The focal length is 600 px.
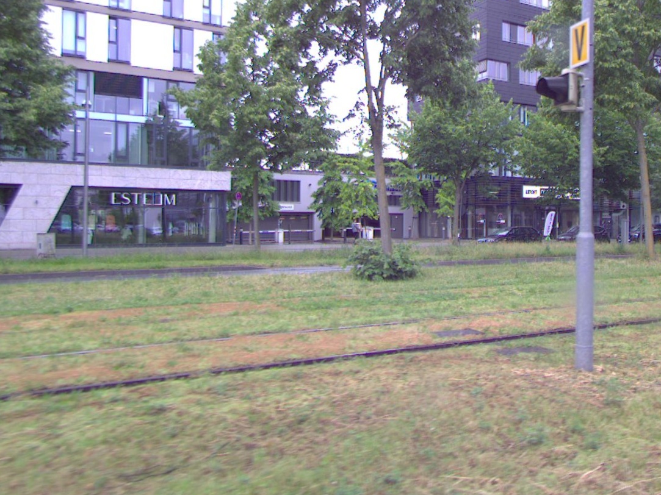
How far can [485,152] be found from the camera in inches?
1093

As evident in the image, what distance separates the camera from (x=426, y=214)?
183 feet

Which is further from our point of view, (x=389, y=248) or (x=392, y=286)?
(x=389, y=248)

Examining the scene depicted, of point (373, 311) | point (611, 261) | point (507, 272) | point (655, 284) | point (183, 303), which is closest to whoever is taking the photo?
point (373, 311)

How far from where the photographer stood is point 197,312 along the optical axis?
27.6ft

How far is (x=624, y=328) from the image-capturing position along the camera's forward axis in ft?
23.1

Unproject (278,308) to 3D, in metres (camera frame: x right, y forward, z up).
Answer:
(-0.70, 8.81, -0.83)

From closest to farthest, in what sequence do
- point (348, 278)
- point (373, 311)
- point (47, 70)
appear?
point (373, 311) → point (348, 278) → point (47, 70)

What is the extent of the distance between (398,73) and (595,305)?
847 centimetres

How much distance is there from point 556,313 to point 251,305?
14.5 ft

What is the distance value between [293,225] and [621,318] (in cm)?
4549

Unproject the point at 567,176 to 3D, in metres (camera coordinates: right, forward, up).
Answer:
(12.72, 30.76, 3.64)

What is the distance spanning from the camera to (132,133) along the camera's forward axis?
1463 inches

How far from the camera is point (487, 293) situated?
32.2ft

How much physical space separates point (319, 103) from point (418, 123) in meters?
6.46

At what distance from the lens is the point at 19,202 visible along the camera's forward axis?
3482 cm

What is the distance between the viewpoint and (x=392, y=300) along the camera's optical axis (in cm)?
942

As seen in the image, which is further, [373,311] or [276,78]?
[276,78]

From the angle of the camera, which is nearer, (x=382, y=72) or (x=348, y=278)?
(x=348, y=278)

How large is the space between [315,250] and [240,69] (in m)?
7.44

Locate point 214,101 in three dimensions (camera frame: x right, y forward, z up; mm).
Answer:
(-4292, 23291, 5318)

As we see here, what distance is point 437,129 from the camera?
29.4 meters

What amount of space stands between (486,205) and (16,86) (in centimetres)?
3794
